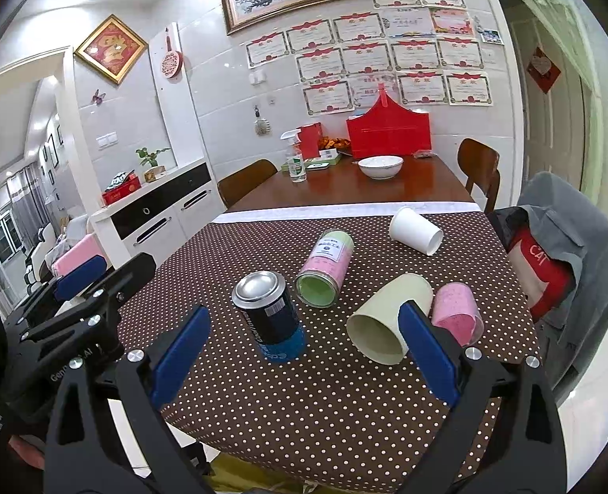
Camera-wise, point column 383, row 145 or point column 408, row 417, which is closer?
Point column 408, row 417 is closer.
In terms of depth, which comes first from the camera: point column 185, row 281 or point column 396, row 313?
Point column 396, row 313, it seems.
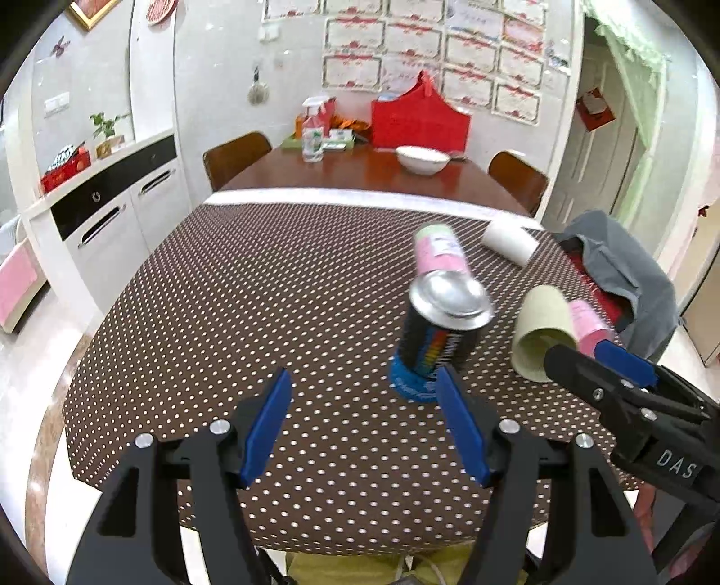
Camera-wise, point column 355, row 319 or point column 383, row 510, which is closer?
Point column 383, row 510 is closer.
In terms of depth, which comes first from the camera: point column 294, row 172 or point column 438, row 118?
Point column 294, row 172, it seems.
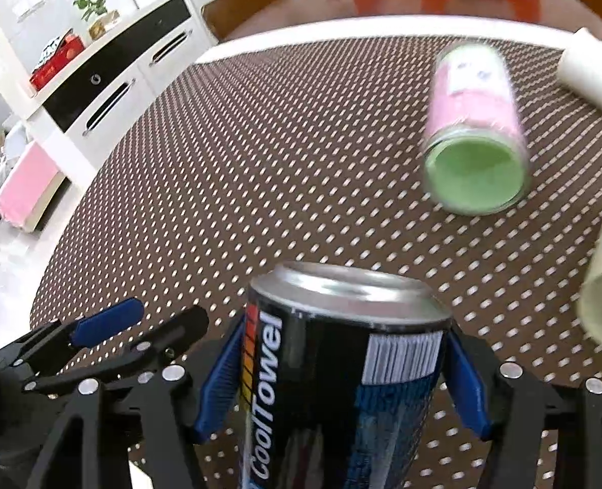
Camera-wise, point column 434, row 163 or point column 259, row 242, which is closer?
Point column 434, row 163 is closer.
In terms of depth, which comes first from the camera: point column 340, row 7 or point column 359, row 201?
Point column 359, row 201, it seems.
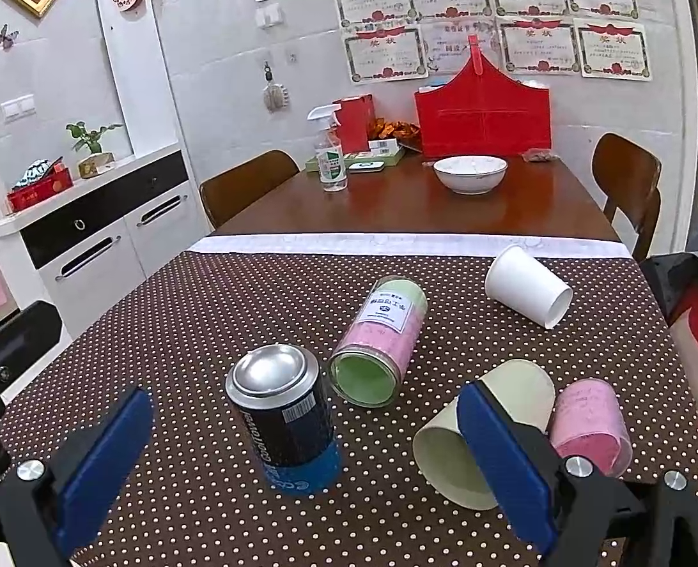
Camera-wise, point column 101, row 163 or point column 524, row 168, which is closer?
Point column 524, row 168 is closer.
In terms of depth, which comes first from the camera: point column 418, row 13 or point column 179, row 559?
Point column 179, row 559, it seems.
